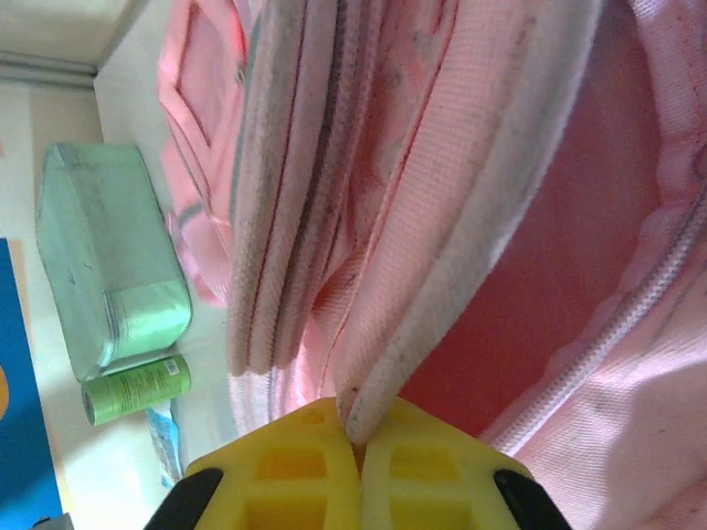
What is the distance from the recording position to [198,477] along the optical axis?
61mm

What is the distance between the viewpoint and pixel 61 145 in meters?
0.482

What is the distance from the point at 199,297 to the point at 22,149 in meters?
0.388

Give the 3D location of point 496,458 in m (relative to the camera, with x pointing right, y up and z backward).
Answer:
(0.022, -0.030, -0.066)

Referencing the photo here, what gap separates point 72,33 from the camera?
0.559 m

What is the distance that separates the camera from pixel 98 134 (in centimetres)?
67.8

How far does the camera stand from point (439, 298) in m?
0.063

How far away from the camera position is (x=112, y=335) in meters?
0.440

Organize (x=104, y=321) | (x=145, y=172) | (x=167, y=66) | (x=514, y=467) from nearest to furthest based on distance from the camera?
1. (x=514, y=467)
2. (x=167, y=66)
3. (x=104, y=321)
4. (x=145, y=172)

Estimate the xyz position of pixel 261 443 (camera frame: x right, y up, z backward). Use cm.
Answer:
(-1.5, -2.9, -7.1)

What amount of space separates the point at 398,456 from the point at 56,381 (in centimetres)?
71.7

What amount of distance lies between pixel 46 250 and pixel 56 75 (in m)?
0.262

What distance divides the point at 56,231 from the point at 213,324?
0.241 meters

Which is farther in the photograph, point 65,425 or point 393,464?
point 65,425

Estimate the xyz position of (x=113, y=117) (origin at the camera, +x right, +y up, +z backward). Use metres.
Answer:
(-0.328, 0.204, -0.593)

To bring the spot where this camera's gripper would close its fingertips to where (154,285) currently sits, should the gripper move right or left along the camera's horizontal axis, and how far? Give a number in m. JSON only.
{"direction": "left", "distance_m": 0.215}

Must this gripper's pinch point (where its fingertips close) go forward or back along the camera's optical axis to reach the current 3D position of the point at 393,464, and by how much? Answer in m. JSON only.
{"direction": "back", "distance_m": 0.025}

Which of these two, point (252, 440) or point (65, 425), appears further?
point (65, 425)

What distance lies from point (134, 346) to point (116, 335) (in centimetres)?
3.6

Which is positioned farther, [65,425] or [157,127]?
[65,425]

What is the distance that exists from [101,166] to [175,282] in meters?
0.160

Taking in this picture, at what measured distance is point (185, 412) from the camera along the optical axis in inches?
22.22

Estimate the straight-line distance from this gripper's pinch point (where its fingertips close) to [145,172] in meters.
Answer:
0.514

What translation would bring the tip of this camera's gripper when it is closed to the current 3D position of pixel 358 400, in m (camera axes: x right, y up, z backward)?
(0.000, 0.011, 0.022)

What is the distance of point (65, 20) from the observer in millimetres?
532

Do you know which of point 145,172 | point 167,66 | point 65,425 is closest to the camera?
point 167,66

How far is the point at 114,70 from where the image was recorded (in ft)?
1.861
